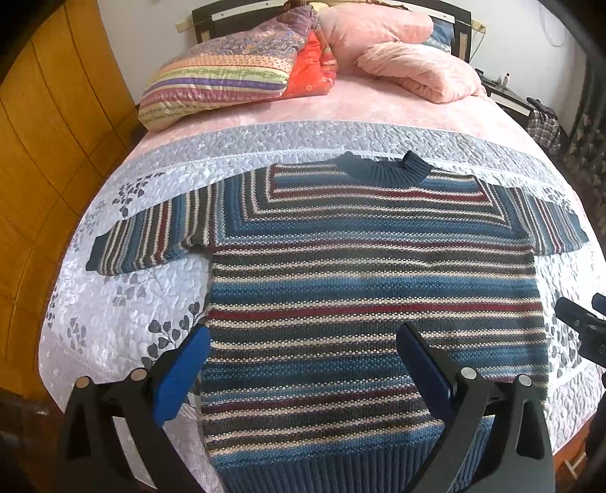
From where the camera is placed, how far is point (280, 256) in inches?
12.11

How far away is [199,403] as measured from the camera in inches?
8.85

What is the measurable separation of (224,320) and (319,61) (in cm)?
85.1

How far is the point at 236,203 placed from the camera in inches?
14.24

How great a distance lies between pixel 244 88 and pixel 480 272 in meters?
0.676

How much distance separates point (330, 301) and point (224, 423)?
19.3 centimetres

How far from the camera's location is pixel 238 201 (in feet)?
1.196

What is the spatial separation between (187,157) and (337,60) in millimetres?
701

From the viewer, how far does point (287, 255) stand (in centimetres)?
30.8

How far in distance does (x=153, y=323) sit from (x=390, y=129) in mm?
627

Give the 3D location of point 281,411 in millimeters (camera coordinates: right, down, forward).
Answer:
(-23, 165, 211)

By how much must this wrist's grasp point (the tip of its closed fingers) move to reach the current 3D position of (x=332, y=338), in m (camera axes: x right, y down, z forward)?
(0.034, 0.055, 0.117)

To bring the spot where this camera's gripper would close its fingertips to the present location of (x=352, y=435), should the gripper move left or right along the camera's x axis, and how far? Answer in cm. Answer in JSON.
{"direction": "right", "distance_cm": 5.4}

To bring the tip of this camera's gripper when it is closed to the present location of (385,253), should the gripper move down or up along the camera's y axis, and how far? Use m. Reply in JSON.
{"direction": "up", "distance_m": 0.041}

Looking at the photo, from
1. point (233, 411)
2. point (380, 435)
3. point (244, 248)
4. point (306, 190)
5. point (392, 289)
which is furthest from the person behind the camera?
point (306, 190)

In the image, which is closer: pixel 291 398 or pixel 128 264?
pixel 291 398

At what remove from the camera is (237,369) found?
23.6 cm

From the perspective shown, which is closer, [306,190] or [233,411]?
[233,411]

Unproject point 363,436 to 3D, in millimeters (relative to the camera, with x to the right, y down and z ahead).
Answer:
(65, 191, 188)

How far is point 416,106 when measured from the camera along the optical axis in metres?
0.554

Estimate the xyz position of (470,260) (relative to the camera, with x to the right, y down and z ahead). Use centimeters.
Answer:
(24.7, 0.4, 27.7)

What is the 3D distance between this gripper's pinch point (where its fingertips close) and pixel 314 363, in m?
0.134

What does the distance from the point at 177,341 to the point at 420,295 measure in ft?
1.058

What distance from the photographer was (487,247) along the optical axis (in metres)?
0.283

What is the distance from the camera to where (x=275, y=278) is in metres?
0.292

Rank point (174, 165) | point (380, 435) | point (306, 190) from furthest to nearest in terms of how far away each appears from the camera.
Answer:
point (174, 165)
point (306, 190)
point (380, 435)

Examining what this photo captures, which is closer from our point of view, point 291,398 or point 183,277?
point 291,398
